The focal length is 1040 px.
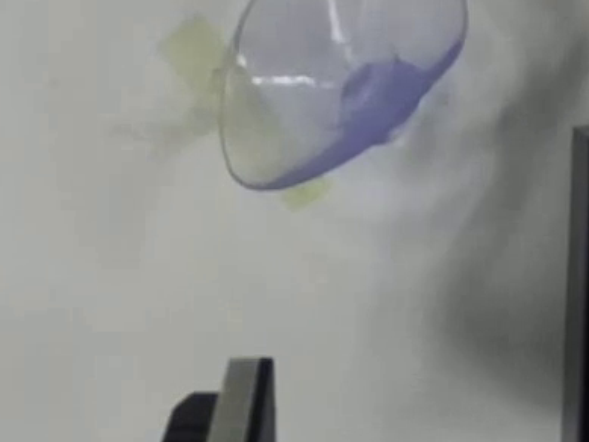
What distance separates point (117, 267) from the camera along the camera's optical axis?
0.190 meters

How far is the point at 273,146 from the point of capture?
0.588ft

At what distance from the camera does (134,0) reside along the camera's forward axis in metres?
0.175

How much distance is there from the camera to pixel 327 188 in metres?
0.180

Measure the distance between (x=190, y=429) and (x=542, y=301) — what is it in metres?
0.074

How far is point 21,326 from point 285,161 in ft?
0.197

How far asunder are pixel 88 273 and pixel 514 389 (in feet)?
0.264

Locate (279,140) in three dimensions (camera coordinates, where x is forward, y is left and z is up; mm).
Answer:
(179, 2, 14)

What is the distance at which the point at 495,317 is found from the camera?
0.183 m

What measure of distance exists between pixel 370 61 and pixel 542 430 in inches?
2.95

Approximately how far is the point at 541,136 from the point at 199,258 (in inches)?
2.51

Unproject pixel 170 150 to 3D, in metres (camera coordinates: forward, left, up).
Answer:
(0.182, 0.021, 0.012)

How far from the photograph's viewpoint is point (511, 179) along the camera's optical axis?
17.5 cm

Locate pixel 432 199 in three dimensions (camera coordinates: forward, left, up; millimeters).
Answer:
(178, -24, 4)

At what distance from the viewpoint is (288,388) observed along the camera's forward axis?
0.632 feet

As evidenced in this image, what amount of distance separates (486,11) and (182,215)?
6.3cm

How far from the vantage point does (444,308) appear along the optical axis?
0.184 metres

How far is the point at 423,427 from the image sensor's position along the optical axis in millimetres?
191
